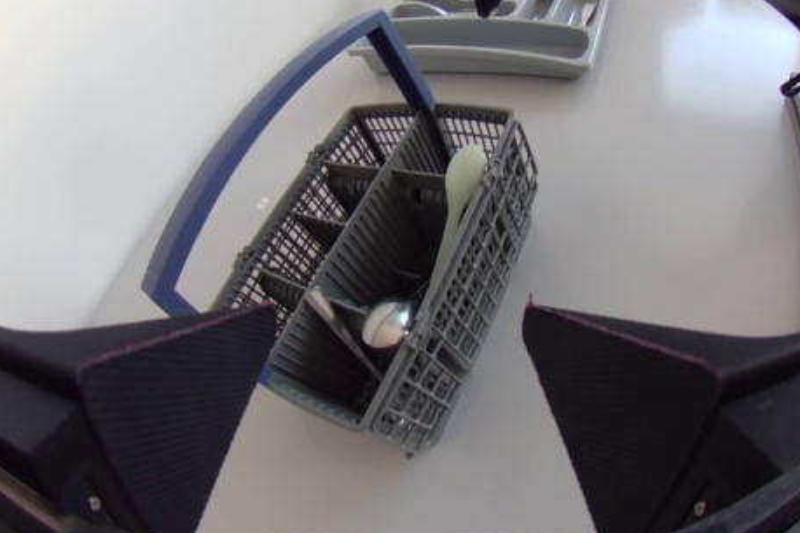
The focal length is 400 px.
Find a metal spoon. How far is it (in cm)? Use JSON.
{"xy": [378, 320], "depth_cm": 20.4}
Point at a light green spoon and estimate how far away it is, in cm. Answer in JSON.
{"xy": [463, 189], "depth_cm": 24.2}
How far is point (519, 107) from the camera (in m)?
0.431
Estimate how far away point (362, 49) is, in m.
0.548
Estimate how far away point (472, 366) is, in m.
0.272
